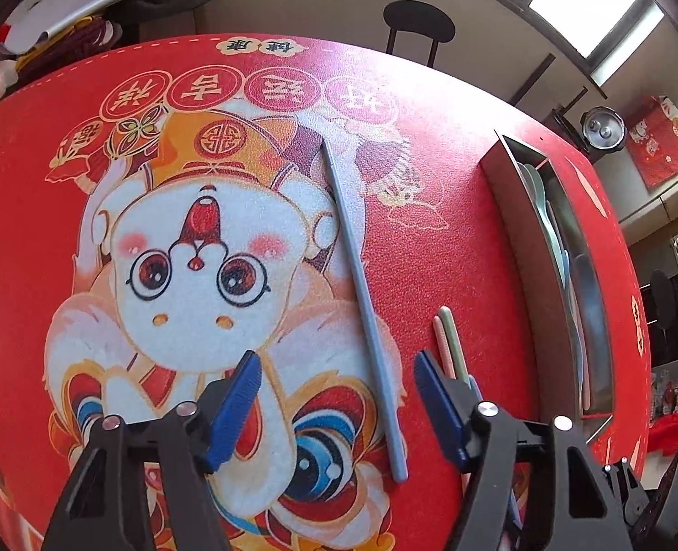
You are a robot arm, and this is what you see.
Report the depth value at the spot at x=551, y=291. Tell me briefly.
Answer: The spot at x=551, y=291 has a depth from the camera of 6.5 in.
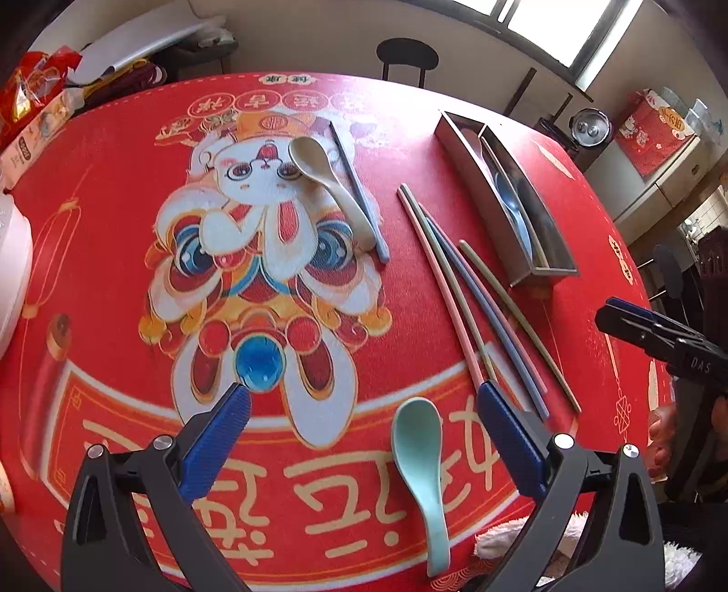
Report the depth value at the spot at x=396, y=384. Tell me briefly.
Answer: The spot at x=396, y=384 has a depth from the camera of 7.6 in.
